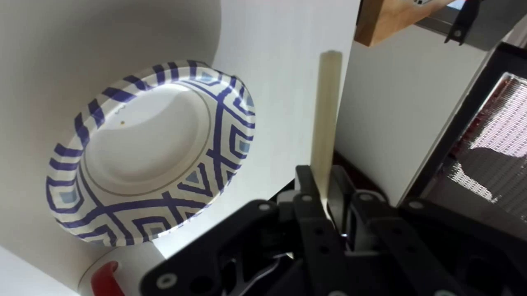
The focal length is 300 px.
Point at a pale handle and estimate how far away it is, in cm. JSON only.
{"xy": [327, 111], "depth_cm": 14.4}
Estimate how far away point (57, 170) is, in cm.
16.0
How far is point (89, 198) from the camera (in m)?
0.205
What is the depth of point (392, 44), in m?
0.712
